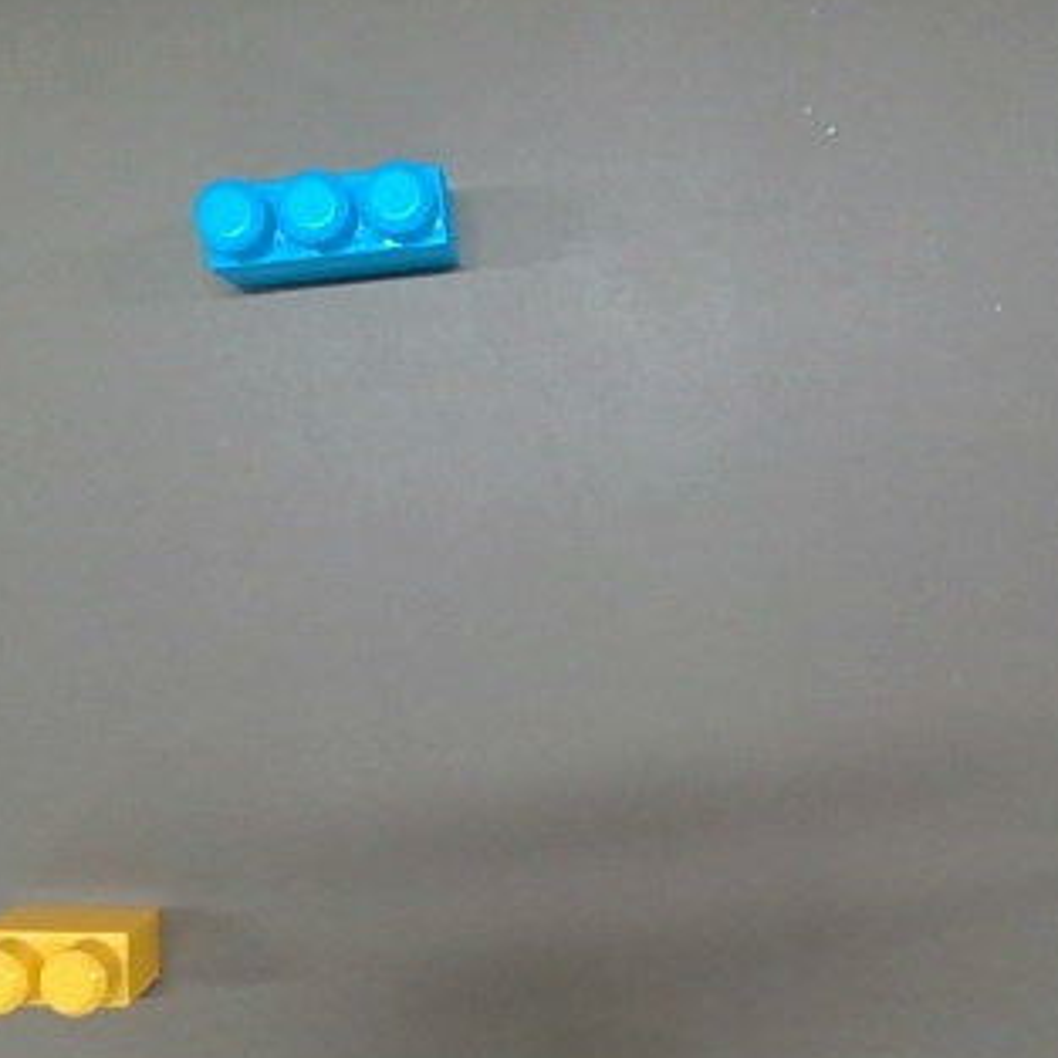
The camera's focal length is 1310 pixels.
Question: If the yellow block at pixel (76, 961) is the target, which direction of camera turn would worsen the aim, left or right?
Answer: Right.

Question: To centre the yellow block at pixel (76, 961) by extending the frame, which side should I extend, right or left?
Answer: Left.

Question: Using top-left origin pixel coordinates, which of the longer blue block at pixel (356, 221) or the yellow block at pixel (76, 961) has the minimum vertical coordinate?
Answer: The longer blue block.

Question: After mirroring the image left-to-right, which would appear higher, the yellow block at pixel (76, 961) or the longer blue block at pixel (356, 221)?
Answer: The longer blue block.

